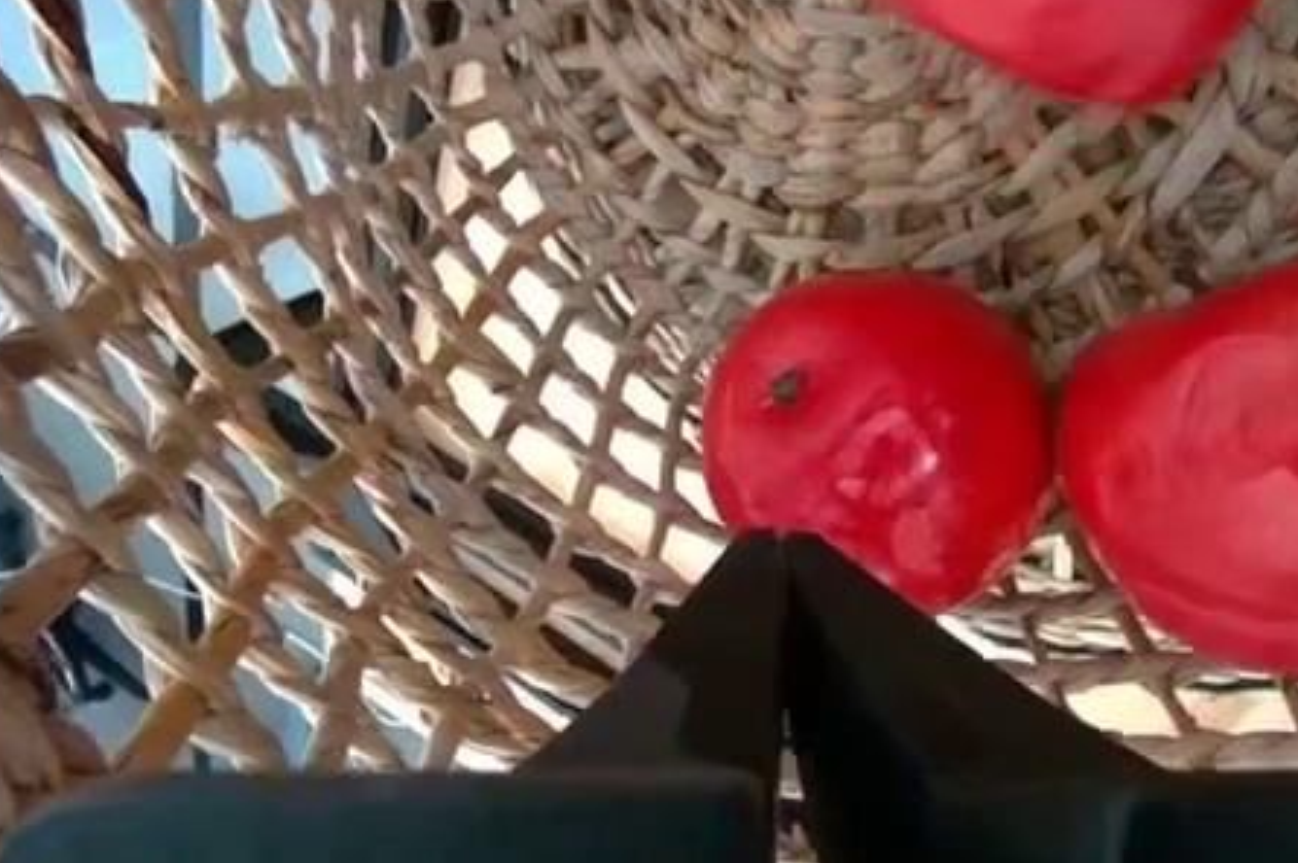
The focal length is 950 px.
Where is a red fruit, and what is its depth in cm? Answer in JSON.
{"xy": [879, 432], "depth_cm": 18.9}
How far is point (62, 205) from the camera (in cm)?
13.2
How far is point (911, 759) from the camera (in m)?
0.060
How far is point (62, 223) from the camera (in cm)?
13.2
